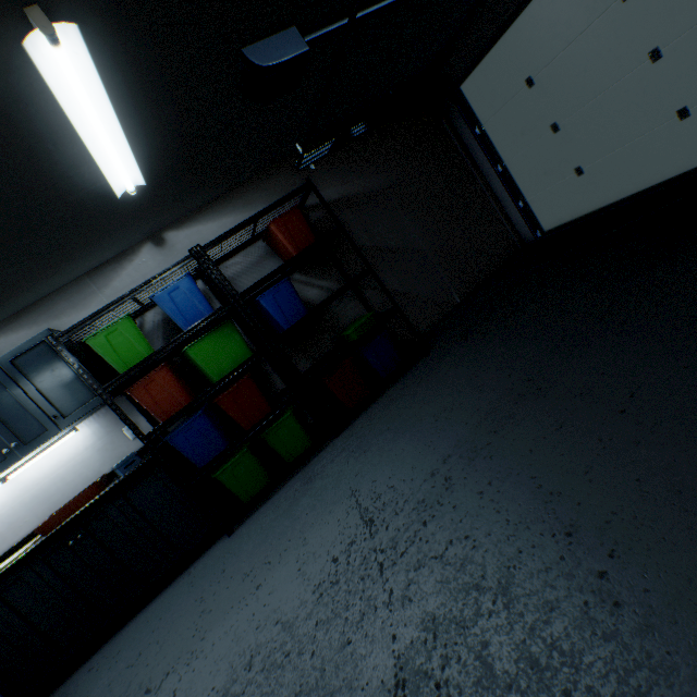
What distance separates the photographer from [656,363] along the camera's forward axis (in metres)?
1.51

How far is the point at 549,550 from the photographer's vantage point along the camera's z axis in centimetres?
112

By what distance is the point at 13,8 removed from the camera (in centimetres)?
118

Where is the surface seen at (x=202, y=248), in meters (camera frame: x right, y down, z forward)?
(-1.19, -0.81, 2.82)

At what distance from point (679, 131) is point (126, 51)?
4.07 meters

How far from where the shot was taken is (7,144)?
5.19 ft

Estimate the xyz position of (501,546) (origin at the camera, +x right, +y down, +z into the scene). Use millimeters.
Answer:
(545, 705, 1242)

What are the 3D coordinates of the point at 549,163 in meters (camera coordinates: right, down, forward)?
(2.24, -2.06, 3.88)

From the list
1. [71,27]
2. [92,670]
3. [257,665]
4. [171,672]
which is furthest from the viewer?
[92,670]

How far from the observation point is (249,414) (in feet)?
9.54

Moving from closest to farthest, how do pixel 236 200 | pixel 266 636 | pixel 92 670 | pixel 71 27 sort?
pixel 71 27 → pixel 266 636 → pixel 92 670 → pixel 236 200

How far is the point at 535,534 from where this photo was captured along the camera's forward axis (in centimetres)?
120

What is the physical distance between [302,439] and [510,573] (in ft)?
6.99

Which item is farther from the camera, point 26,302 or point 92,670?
point 26,302

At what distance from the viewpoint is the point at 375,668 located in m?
1.16

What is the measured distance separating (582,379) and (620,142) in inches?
117

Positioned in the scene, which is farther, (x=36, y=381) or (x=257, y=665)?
(x=36, y=381)

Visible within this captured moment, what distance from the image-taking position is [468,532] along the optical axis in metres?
1.38

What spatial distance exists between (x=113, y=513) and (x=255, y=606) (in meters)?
1.45

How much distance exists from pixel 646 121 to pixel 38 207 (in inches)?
185

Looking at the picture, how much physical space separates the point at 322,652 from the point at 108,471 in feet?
8.63

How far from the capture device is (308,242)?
3.21 m
